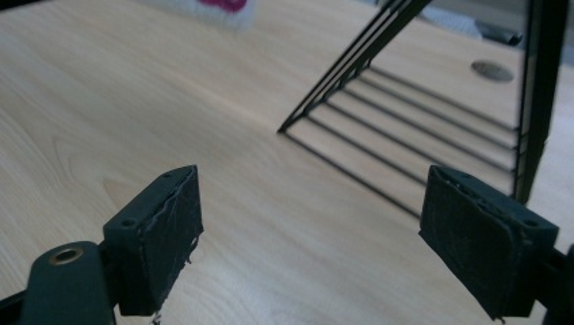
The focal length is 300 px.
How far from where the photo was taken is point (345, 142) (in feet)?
0.844

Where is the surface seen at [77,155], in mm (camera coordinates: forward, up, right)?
(231, 6, -165)

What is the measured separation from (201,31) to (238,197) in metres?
0.267

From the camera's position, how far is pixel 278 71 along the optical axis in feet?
1.079

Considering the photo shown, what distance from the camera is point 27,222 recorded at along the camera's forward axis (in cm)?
19.1

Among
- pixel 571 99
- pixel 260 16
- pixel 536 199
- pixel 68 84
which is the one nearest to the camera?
pixel 536 199

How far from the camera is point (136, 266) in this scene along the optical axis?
62 mm

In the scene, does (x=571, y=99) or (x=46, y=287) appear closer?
(x=46, y=287)

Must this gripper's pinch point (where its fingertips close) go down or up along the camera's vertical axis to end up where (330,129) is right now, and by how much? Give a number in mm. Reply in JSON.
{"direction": "up", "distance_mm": 36}

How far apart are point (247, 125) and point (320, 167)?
0.078 metres

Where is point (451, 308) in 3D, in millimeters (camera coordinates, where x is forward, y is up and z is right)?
(171, -86, 97)

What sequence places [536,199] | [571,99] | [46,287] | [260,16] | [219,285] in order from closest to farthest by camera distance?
[46,287] → [219,285] → [536,199] → [571,99] → [260,16]

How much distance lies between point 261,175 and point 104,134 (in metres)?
0.140

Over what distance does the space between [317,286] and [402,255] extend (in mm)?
61

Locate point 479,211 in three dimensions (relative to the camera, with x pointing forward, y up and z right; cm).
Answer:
(7.0, -1.2, 4.6)

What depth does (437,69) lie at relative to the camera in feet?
1.156

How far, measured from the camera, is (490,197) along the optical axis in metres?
0.071

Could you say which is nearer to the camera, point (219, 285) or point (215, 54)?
point (219, 285)

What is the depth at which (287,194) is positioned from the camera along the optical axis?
0.218 metres

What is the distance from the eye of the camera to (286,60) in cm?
34.6

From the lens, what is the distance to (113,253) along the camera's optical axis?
0.201 feet

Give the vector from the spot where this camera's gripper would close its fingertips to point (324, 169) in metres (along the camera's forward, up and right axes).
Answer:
(0.124, 0.000, 0.021)

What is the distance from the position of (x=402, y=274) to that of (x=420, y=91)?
0.698 feet

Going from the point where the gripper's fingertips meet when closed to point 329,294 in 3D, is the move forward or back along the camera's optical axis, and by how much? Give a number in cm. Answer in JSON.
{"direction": "forward", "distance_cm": 6.0}

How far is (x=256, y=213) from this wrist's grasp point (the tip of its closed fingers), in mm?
103

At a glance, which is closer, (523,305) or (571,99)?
(523,305)

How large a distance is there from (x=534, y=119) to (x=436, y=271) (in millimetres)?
105
